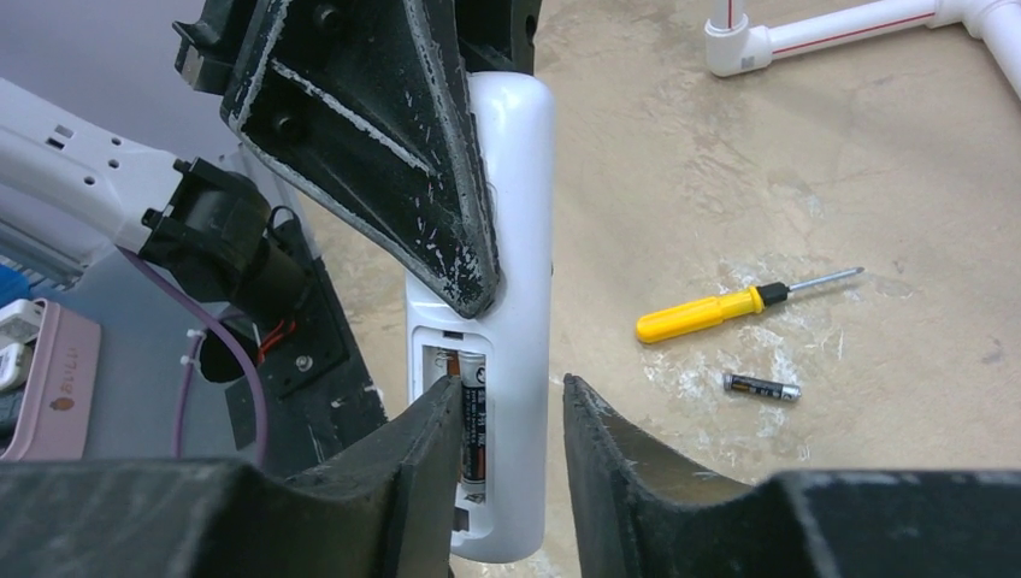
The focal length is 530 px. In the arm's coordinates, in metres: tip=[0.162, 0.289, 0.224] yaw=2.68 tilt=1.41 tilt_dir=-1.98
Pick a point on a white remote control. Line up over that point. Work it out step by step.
White remote control: at (519, 241)
Spot straight below the gripper: (513, 388)
Gap right in the picture ~ 0.012 m
Gap up in the picture ~ 0.027 m
Picture right, in the arm's axes = (cos(yaw), sin(yaw)) = (cos(2.68), sin(2.68)) = (-0.895, 0.445)
Picture up, in the arm's axes = (-sin(yaw), cos(yaw)) = (-0.445, -0.895)
Move = gap right * picture right + gap up * picture up = 0.012 * (-0.895, 0.445) + 0.027 * (-0.445, -0.895) = (-0.023, -0.019) m
New position = tip + move = (0.162, 0.289) + (-0.023, -0.019) = (0.139, 0.270) m
Distance to move = sqrt((-0.023)**2 + (-0.019)**2) = 0.030 m
Already lined up (within 0.02 m)? 0.030 >= 0.02, so no
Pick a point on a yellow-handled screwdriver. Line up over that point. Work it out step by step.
Yellow-handled screwdriver: at (710, 313)
Spot straight below the gripper: (513, 388)
Gap right in the picture ~ 0.072 m
Gap up in the picture ~ 0.118 m
Picture right, in the arm's axes = (cos(yaw), sin(yaw)) = (cos(2.68), sin(2.68)) = (-0.895, 0.445)
Picture up, in the arm's axes = (-sin(yaw), cos(yaw)) = (-0.445, -0.895)
Move = gap right * picture right + gap up * picture up = 0.072 * (-0.895, 0.445) + 0.118 * (-0.445, -0.895) = (-0.117, -0.074) m
New position = tip + move = (0.162, 0.289) + (-0.117, -0.074) = (0.045, 0.215) m
Distance to move = sqrt((-0.117)**2 + (-0.074)**2) = 0.138 m
Already lined up (within 0.02 m)? 0.138 >= 0.02, so no
